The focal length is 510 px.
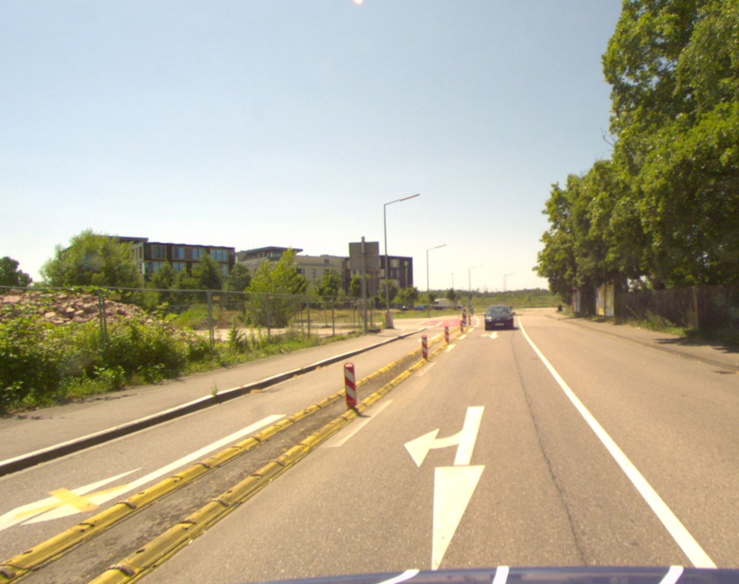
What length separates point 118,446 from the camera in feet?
25.9

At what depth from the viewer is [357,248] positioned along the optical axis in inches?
1124

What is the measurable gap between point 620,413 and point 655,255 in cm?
982

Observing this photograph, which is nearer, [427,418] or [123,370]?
[427,418]

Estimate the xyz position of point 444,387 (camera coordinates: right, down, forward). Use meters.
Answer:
(1.66, 2.00, 10.63)

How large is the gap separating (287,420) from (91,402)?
412 centimetres

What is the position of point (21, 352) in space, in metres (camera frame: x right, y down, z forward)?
(-5.52, 1.05, 10.45)

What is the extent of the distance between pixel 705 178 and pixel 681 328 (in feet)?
30.2

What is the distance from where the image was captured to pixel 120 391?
11.5m

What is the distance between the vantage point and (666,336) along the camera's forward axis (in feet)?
59.8

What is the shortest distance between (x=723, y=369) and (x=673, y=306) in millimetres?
12232

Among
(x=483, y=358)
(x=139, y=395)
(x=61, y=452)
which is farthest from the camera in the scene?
(x=483, y=358)

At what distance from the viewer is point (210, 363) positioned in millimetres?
14785

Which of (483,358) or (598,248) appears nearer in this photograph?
(483,358)

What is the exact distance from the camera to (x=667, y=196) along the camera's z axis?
12.3 metres

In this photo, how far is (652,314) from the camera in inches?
825

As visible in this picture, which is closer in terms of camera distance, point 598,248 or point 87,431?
point 87,431

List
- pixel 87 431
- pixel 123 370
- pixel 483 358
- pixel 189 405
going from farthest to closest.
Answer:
pixel 483 358
pixel 123 370
pixel 189 405
pixel 87 431

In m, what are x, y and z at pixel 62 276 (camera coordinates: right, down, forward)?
(-25.22, -1.19, 53.63)

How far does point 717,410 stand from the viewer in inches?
261

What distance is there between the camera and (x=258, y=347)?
697 inches

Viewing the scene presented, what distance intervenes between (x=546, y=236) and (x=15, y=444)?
126ft

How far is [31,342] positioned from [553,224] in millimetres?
39422
